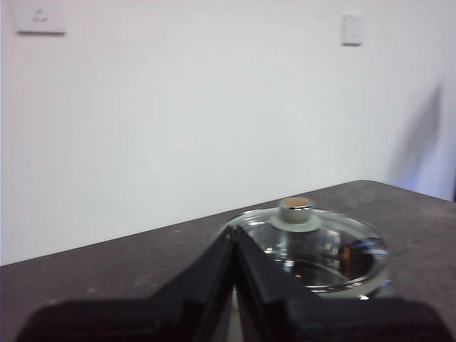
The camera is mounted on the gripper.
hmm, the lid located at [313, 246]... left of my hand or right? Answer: right
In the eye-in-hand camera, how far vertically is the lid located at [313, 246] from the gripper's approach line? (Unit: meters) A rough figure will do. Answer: 0.22 m down
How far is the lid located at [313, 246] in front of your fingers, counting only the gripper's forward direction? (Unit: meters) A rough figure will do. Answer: around 0.32 m
